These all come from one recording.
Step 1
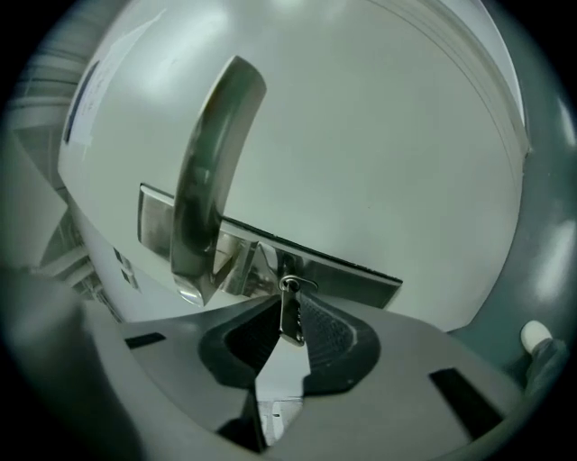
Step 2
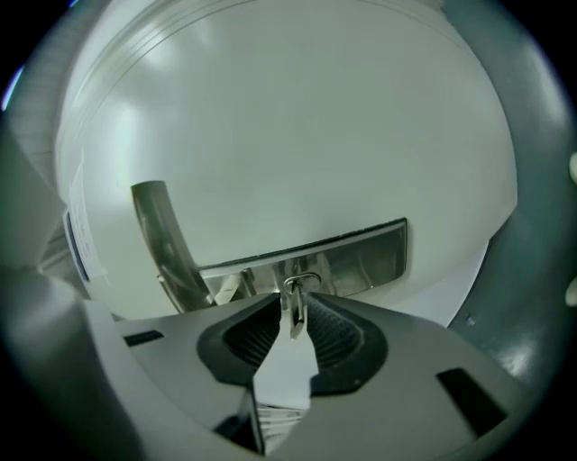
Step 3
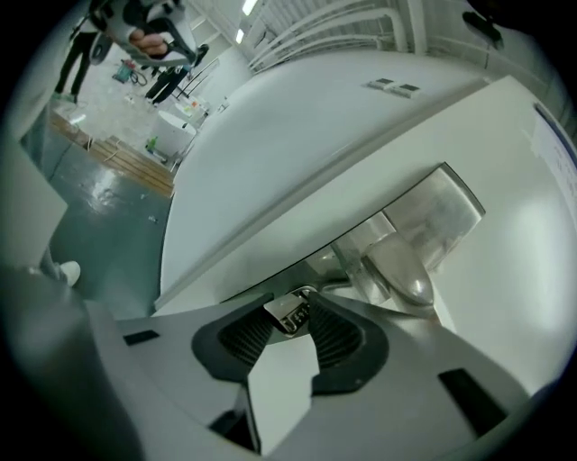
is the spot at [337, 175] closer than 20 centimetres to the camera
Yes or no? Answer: Yes.
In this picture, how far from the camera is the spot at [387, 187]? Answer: 13.3 centimetres.
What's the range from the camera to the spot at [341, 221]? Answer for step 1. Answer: 12.7 centimetres.
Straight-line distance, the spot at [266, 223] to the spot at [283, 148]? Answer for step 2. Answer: 7.9 centimetres.
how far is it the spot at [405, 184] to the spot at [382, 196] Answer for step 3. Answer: 3.3 centimetres.
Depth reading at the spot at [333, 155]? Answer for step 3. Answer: 35.2 centimetres.
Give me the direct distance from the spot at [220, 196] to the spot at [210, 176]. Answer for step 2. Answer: 2.5 centimetres.
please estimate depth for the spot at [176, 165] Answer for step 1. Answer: 11.3 centimetres.
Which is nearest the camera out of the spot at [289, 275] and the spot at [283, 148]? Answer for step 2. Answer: The spot at [283, 148].
